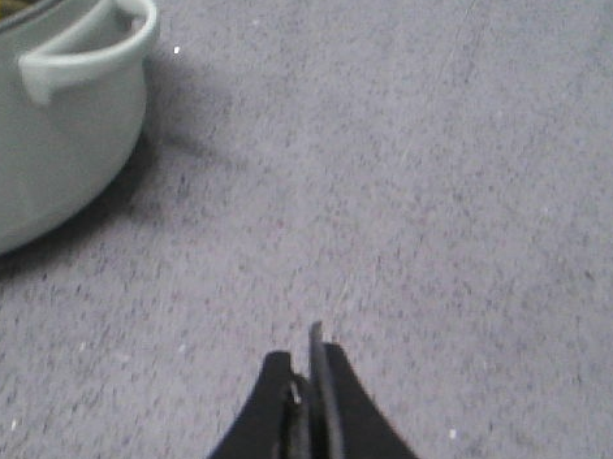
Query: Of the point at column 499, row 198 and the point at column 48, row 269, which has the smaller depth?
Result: the point at column 48, row 269
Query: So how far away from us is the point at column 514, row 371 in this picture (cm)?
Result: 32.3cm
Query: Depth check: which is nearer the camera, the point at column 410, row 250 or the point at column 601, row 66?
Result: the point at column 410, row 250
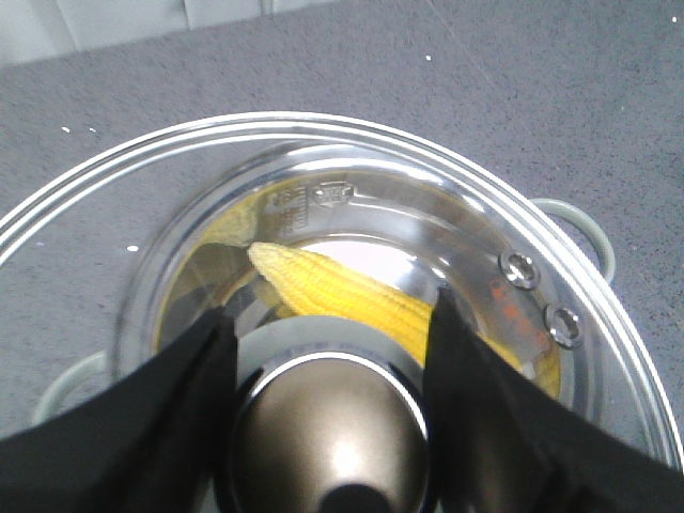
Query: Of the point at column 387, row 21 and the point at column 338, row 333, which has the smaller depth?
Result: the point at column 338, row 333
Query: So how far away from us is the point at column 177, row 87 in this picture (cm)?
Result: 52.8cm
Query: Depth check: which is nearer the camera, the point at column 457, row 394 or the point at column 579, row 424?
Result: the point at column 579, row 424
